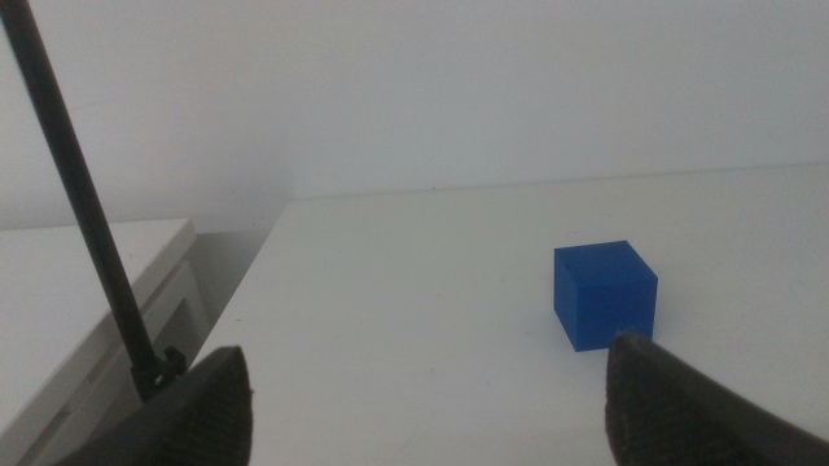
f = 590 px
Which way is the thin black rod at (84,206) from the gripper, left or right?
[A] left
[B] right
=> A
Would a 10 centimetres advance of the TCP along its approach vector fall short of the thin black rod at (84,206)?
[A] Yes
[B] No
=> A
